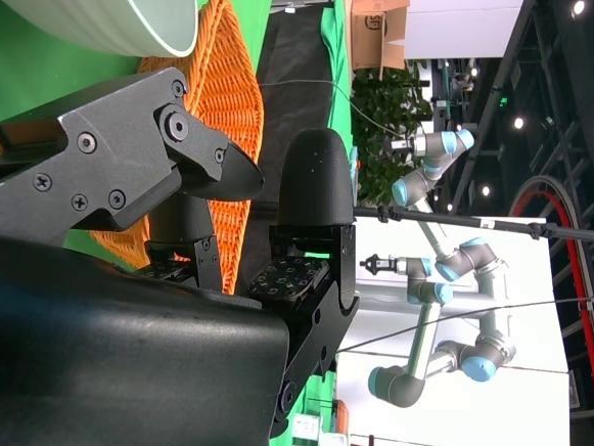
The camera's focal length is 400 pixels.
Input: What is the direct line distance between pixel x=267, y=201 and the basket at x=231, y=96?
Output: The distance is about 0.52 meters.
Input: Tell me if pixel x=527, y=316 is farther away than the basket at x=231, y=96. Yes or no?
Output: Yes.
Input: Compare the depth of pixel x=560, y=86 and pixel x=218, y=121; which is closer to the camera?
Output: Pixel x=218, y=121 is nearer.
